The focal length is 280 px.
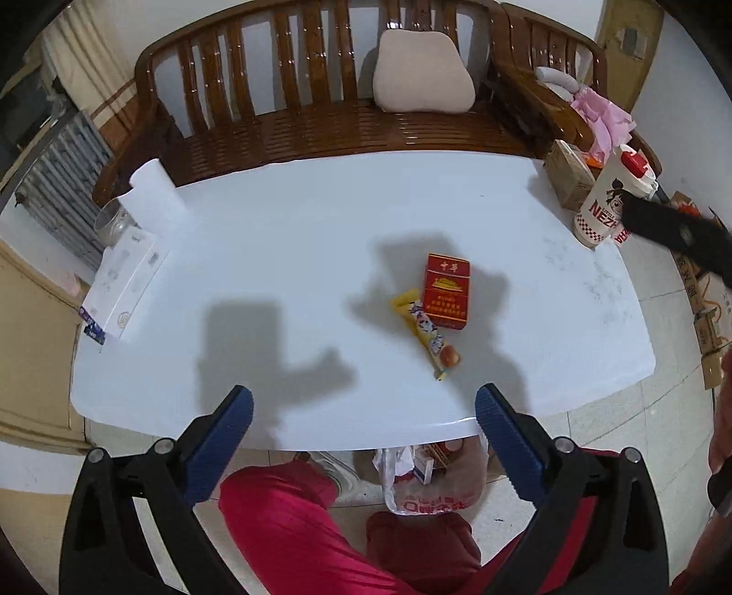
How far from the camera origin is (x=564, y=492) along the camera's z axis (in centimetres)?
4.5

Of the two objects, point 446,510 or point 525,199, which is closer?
point 525,199

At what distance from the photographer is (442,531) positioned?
0.510 m

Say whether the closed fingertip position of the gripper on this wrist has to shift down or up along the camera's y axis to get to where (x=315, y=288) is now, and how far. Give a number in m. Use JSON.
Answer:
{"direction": "up", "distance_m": 0.060}

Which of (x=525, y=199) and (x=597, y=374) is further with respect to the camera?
(x=525, y=199)

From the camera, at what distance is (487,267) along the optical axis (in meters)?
0.361

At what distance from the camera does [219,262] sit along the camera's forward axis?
1.257 ft

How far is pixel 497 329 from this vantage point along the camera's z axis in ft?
1.069

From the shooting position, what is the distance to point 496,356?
0.313 m

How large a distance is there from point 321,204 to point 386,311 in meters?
0.207

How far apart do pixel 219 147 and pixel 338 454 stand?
1.220m

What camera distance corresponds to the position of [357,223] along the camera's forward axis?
40.0 centimetres

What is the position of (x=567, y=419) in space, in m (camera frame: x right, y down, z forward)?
(0.691, 0.377, 0.712)

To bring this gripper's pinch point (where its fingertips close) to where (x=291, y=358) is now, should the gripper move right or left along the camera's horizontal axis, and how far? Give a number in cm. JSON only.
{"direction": "left", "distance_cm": 8.6}

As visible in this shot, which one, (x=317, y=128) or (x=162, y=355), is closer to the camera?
(x=162, y=355)

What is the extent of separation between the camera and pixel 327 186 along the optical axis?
435mm

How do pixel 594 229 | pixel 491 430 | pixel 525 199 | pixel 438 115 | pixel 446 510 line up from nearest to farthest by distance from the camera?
1. pixel 491 430
2. pixel 594 229
3. pixel 525 199
4. pixel 446 510
5. pixel 438 115

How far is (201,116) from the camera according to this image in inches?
36.22

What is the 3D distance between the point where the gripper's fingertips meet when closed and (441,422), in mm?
204

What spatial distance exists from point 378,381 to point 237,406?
0.227m

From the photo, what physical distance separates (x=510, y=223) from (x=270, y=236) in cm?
37.8

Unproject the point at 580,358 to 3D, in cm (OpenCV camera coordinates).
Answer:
(30.2, 7.0, 30.1)

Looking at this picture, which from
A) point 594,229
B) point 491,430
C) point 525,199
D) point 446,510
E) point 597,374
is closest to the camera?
point 491,430

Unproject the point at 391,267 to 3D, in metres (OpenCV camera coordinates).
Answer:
(0.037, -0.053, 0.367)

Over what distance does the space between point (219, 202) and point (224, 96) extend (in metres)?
0.937

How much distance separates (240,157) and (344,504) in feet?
3.967

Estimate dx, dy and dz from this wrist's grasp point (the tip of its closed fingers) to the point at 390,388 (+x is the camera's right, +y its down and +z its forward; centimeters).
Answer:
(3.0, 5.6, 17.5)
